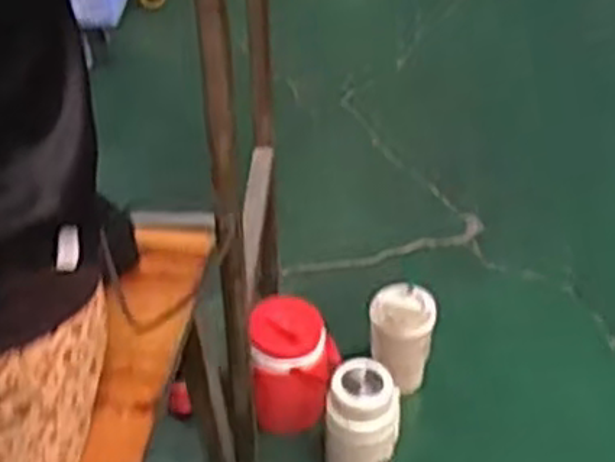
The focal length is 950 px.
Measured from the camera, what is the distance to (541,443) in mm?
1442

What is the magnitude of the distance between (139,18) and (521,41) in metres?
0.82

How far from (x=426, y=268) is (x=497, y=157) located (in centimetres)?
39.7

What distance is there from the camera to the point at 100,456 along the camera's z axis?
735 millimetres

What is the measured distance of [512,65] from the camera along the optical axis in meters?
2.06

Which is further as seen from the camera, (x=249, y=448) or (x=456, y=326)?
(x=456, y=326)

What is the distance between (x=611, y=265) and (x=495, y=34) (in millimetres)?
659

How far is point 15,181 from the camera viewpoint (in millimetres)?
592

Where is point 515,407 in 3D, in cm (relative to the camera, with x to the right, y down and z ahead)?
(31.1, 26.7, 148.2)

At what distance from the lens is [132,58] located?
6.684ft

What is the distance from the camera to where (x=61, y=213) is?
62.4 centimetres

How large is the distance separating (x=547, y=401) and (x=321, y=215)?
62.9 centimetres

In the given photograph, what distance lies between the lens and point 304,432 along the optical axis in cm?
144.5

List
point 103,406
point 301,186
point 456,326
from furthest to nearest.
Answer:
point 301,186
point 456,326
point 103,406

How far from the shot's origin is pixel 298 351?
1338 mm

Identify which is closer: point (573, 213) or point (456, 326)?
point (456, 326)

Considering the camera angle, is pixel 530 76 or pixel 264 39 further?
pixel 530 76

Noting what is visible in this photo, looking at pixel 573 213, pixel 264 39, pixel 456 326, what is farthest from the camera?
pixel 573 213

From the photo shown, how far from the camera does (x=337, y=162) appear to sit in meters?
1.91

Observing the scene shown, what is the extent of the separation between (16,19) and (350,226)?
4.539ft

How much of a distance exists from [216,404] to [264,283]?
0.55 meters

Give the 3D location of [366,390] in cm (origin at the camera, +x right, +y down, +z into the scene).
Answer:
(7.8, 21.5, 130.1)

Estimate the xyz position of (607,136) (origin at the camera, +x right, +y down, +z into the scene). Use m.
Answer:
(0.547, -0.172, 1.853)
